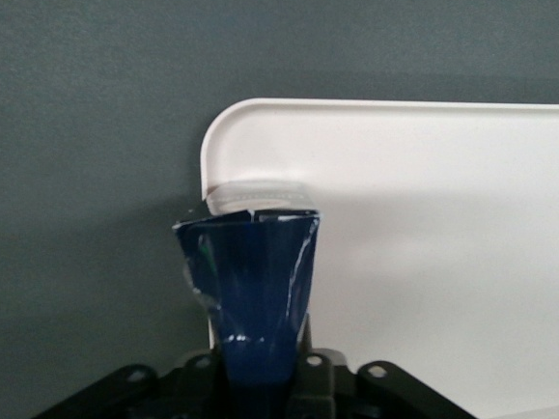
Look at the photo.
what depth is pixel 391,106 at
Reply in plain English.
8.3 in, roughly.
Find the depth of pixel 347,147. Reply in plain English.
The camera is 8.1 in from pixel 347,147.
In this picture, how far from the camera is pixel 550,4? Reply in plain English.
The depth is 9.2 in.
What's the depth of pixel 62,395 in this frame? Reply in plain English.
It's roughly 8.2 in from the lens.
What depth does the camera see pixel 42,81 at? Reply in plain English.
Its depth is about 7.3 in.
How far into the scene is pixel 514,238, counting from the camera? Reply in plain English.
Looks like 9.5 in.
